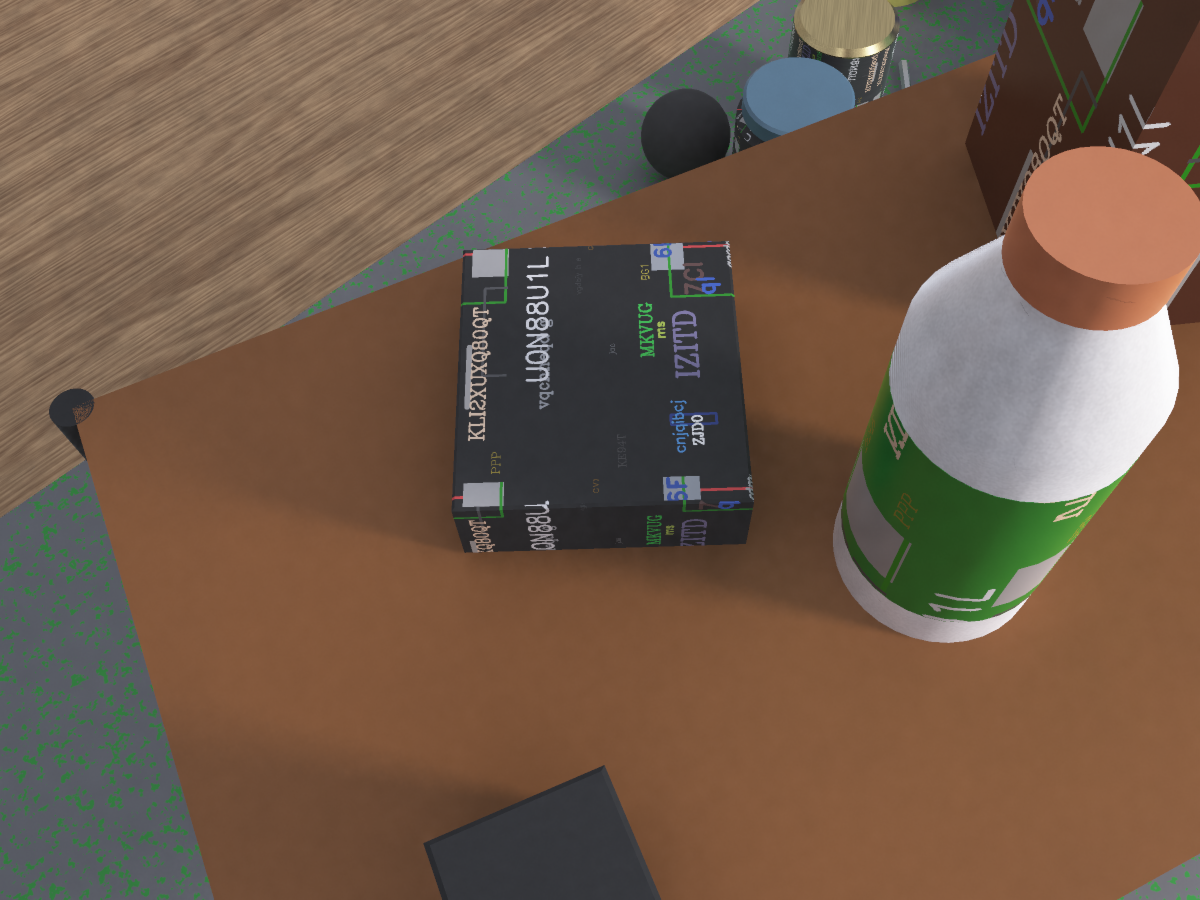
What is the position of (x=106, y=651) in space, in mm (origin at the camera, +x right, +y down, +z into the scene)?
(-305, 124, 717)

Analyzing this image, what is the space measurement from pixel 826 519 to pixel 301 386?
0.158 meters

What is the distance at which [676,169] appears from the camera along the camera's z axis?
2.798 feet

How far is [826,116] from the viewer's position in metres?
0.744

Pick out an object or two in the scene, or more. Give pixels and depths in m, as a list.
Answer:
- bottle [1018, 397]: 0.213 m
- ball [684, 132]: 0.835 m

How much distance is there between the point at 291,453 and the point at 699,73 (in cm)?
70.4

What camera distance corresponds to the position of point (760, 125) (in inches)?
29.29

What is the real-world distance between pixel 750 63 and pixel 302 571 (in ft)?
2.462

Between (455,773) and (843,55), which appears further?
(843,55)

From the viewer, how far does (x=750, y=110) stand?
74.9 centimetres

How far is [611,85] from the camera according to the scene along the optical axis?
1.930 metres

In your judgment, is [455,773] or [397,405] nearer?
[455,773]

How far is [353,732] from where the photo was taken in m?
0.294

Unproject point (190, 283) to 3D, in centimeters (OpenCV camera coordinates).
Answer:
(-61.8, -25.1, 175.3)

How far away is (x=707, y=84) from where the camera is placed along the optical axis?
3.079 feet

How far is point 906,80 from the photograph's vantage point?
3.036 ft

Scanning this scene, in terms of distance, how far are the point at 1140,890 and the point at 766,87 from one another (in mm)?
526

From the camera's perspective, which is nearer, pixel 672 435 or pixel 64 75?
pixel 672 435
